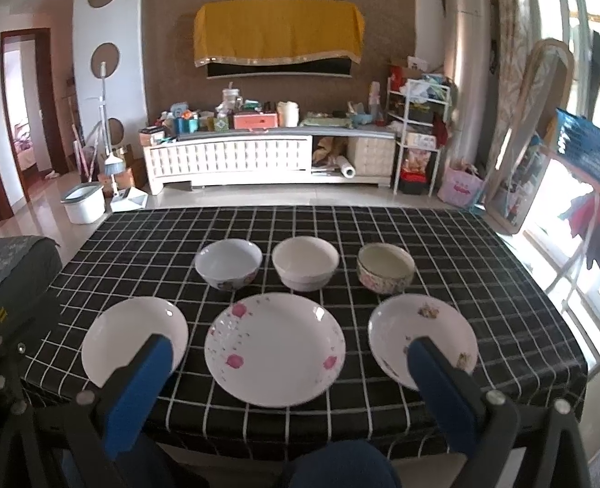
Estimate the true distance between the spot at pixel (168,91) and the spot at pixel (305,292).
(1) 9.50 metres (2) 2.08 metres (3) 0.97 metres (4) 4.44 metres
2
Tell me the distance between the camera and the spot at pixel (75,342).
(1) 0.34 metres (2) 0.69 metres
1
hey which is further back, the spot at pixel (111,436) or the spot at pixel (516,218)
(1) the spot at pixel (516,218) (2) the spot at pixel (111,436)
1
Relative to the camera, is the spot at pixel (198,139) nearer than the spot at pixel (443,225)?
(1) Yes (2) No
2
From the camera's viewpoint, is the spot at pixel (305,292) closer in than the spot at pixel (168,91)?
(1) Yes (2) No
1
Could you tell me how far apart the spot at pixel (75,342) and the spot at pixel (198,139) really are?
(1) 1.58 metres (2) 2.32 metres
1
